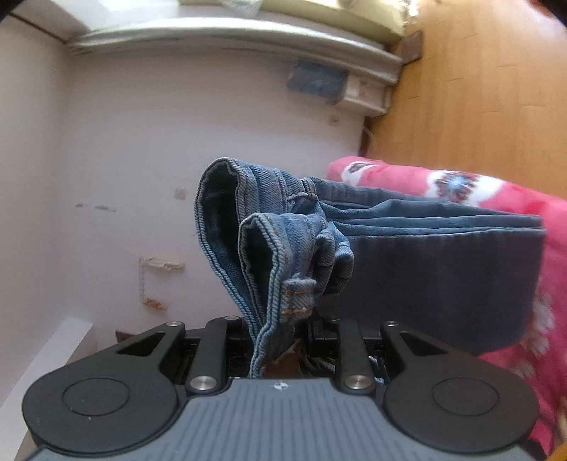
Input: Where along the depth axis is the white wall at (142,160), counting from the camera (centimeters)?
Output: 181.8
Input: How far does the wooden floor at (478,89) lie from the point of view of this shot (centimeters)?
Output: 83.7
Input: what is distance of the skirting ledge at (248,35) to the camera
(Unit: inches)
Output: 50.7
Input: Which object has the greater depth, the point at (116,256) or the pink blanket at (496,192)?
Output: point at (116,256)
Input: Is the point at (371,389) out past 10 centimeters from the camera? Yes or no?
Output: No
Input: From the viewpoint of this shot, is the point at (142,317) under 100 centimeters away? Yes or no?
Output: No
